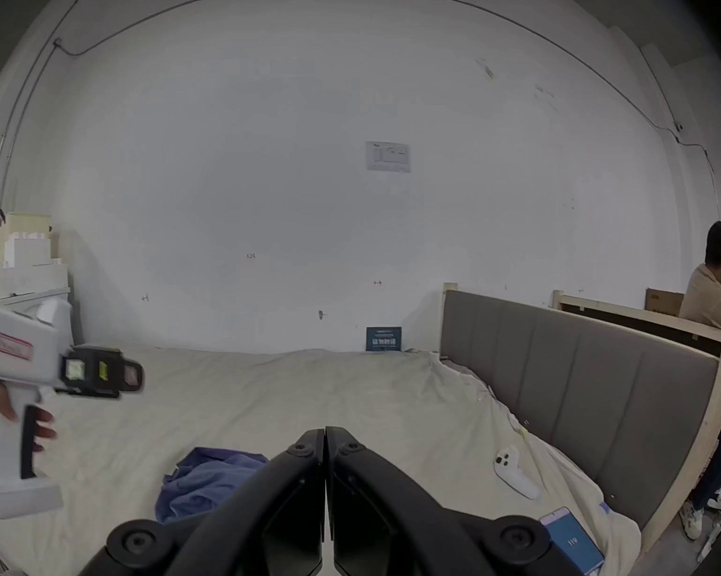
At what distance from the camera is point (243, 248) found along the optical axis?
119.4 cm

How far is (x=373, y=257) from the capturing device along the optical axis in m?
1.274

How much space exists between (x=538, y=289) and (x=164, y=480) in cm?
184.4

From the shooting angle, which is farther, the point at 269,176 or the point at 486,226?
the point at 486,226

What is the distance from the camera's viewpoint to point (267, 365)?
0.991 metres

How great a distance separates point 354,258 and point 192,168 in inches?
38.44

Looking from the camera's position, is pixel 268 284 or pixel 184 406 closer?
pixel 184 406

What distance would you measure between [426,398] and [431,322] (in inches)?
24.84

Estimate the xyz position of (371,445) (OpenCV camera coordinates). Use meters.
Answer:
(0.032, 0.345, 0.521)

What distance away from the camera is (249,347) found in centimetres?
122.2

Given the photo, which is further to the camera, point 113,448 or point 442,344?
point 442,344

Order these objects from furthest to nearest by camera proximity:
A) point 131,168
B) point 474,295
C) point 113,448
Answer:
point 131,168 → point 474,295 → point 113,448

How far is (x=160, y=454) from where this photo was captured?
0.379m

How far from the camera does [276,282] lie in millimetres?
1224

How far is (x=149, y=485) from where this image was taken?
0.291 meters

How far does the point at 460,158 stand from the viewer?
1298 mm

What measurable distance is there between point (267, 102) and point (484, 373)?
5.197 ft

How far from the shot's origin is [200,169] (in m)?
1.135

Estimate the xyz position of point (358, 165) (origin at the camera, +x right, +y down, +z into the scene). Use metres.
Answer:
(0.003, -0.604, 1.237)

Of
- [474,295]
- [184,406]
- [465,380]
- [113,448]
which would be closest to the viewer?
[113,448]

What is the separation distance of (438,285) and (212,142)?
54.65 inches

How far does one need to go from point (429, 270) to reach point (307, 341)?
0.695 m

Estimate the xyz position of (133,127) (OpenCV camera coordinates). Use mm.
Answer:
(-1334, -1051, 1040)
